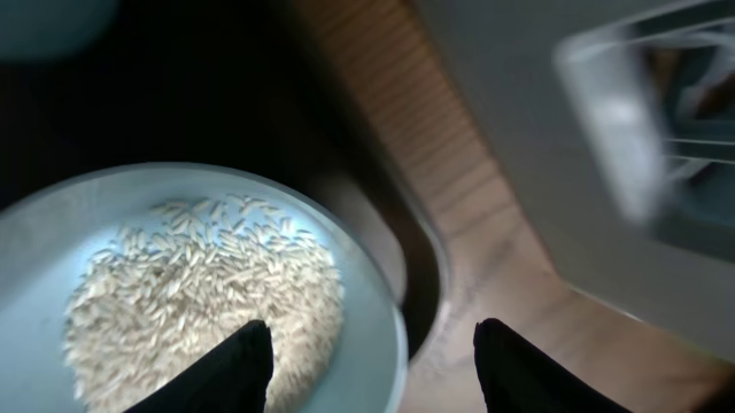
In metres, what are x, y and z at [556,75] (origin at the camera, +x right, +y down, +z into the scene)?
(0.049, -0.034, 0.097)

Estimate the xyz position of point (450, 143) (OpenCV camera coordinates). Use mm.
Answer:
(32, -25, 148)

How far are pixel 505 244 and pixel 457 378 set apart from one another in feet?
0.23

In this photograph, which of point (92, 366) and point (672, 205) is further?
point (92, 366)

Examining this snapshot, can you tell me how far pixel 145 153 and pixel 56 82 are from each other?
31 mm

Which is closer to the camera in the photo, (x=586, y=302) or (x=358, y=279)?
(x=358, y=279)

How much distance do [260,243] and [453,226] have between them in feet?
0.26

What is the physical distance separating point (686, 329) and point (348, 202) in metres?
0.12

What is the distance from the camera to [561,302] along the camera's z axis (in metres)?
0.18

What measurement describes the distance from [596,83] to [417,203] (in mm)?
74

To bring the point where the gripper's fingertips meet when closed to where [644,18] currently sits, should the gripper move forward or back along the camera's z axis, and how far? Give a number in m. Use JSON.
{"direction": "back", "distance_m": 0.025}

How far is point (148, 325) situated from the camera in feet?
0.42

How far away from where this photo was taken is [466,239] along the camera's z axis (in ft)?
0.53

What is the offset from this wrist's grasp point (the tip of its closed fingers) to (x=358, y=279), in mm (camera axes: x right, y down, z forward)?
(-3, -7, 43)

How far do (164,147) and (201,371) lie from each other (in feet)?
0.28

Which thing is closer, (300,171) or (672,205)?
(672,205)

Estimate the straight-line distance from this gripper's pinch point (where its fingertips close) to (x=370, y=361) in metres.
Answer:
0.05

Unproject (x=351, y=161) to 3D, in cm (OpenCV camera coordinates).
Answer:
(-0.7, -1.7, 14.0)

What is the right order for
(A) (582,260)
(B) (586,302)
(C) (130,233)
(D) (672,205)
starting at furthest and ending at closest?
(B) (586,302), (A) (582,260), (C) (130,233), (D) (672,205)

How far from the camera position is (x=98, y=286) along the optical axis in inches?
4.85

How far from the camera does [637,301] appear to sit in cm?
13.1

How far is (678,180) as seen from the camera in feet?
0.32

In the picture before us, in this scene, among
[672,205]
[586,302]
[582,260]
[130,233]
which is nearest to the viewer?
[672,205]

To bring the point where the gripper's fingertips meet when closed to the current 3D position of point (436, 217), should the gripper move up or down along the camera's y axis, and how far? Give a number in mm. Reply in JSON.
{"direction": "up", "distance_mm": 29}

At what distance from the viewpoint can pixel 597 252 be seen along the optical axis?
0.13m

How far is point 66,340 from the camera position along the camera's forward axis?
4.81 inches

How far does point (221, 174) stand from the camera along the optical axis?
11.6cm
